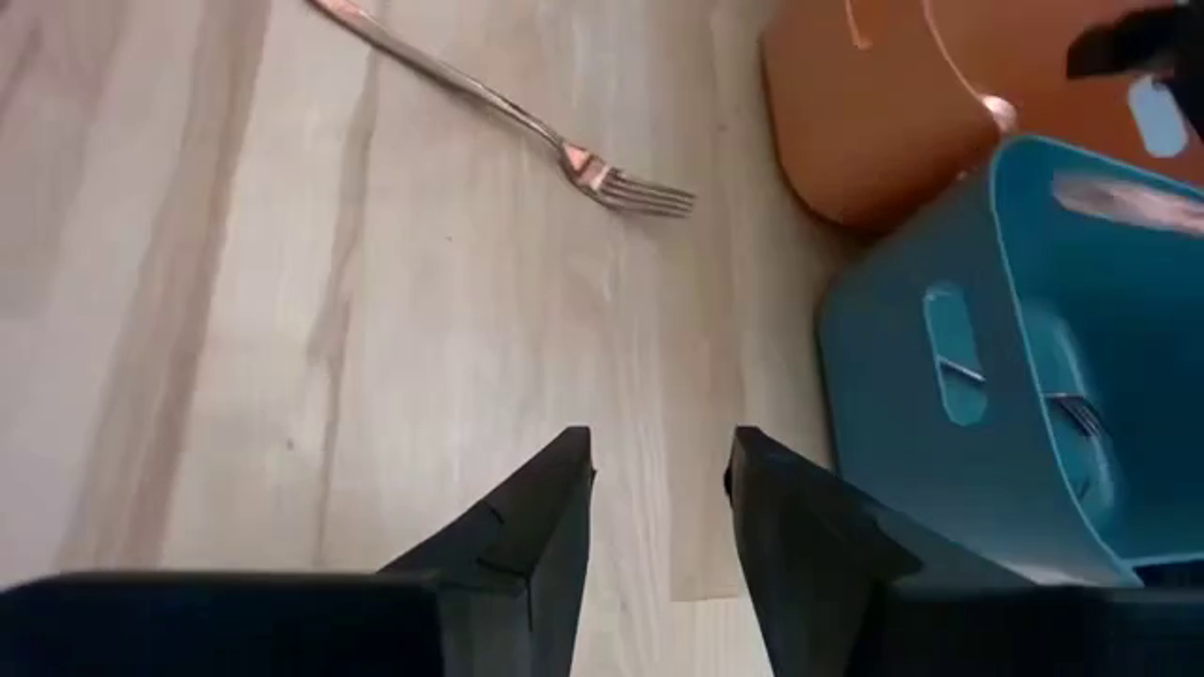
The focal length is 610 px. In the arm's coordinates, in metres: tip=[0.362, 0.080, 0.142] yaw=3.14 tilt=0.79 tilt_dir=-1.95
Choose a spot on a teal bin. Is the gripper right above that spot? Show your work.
Teal bin: pixel (999, 358)
Spot straight below the gripper: (498, 515)
Gap right in the image: about 0.162 m
Gap up in the image: about 0.053 m
Image right, in the arm's axes = (cos(yaw), sin(yaw)) = (cos(3.14), sin(3.14)) = (-1.000, 0.002)
Image up, in the arm's axes = (-sin(yaw), cos(yaw)) = (-0.002, -1.000)
Move = gap right * image right + gap up * image up = 0.162 * (-1.000, 0.002) + 0.053 * (-0.002, -1.000) = (-0.162, -0.053) m
Target = tip + move = (0.362, 0.080) + (-0.162, -0.053) = (0.200, 0.027) m
Length of the move = sqrt((-0.162)^2 + (-0.053)^2) = 0.170 m
Lined up (within 0.02 m)? 0.170 >= 0.02, so no
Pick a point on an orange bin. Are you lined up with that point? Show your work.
Orange bin: pixel (903, 94)
Spot straight below the gripper: (498, 515)
Gap right in the image: about 0.157 m
Gap up in the image: about 0.183 m
Image right, in the arm's axes = (cos(yaw), sin(yaw)) = (cos(3.14), sin(3.14)) = (-1.000, 0.002)
Image up, in the arm's axes = (-sin(yaw), cos(yaw)) = (-0.002, -1.000)
Move = gap right * image right + gap up * image up = 0.157 * (-1.000, 0.002) + 0.183 * (-0.002, -1.000) = (-0.157, -0.183) m
Target = tip + move = (0.362, 0.080) + (-0.157, -0.183) = (0.205, -0.103) m
Length of the move = sqrt((-0.157)^2 + (-0.183)^2) = 0.241 m
Lined up (within 0.02 m)? 0.241 >= 0.02, so no
